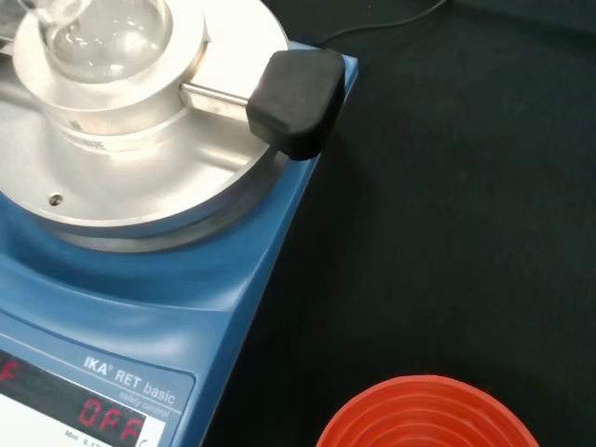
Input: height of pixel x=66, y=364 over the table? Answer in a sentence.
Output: It's 54 millimetres up.
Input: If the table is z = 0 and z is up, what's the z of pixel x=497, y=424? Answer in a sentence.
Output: It's 44 millimetres up.
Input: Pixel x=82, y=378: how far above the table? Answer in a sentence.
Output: Its height is 53 millimetres.
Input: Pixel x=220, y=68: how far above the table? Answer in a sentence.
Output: It's 115 millimetres up.
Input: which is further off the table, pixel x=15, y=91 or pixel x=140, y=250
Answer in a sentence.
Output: It's pixel x=15, y=91.
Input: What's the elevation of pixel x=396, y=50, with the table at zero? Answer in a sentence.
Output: Its height is 0 millimetres.
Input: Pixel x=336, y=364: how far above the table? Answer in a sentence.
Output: Its height is 0 millimetres.
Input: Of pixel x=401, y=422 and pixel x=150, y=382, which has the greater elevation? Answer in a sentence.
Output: It's pixel x=150, y=382.
